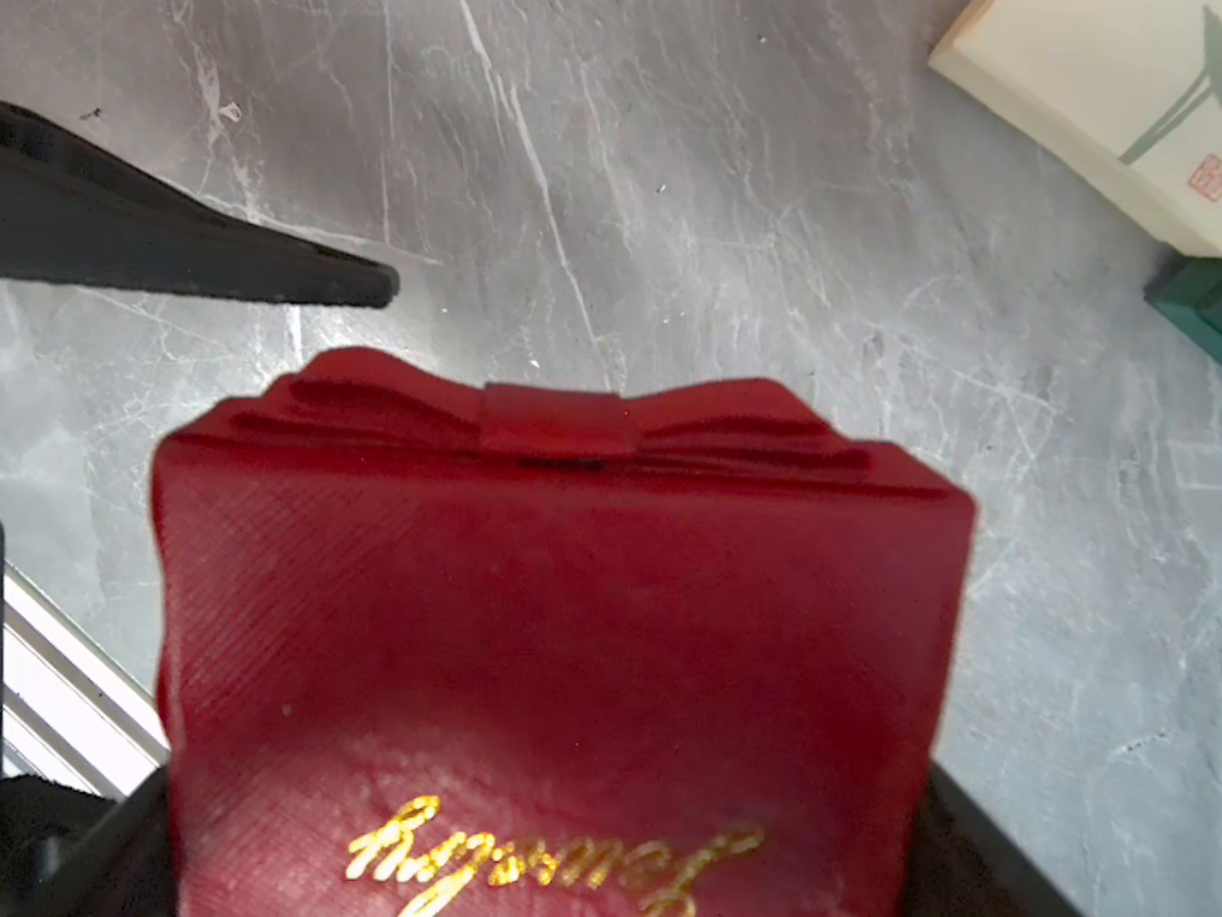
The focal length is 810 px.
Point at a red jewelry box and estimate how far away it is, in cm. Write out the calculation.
Location: (555, 669)
Edge pixels: (165, 716), (937, 716)
Size in pixels = 937 − 165 = 772 px
True size ≈ 8.0 cm
Depth = focal length × true size ÷ size in pixels = 810 × 8.0 ÷ 772 = 8.4 cm
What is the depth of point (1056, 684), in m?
0.266
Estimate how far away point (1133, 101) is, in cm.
20.6
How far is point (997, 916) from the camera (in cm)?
7.5
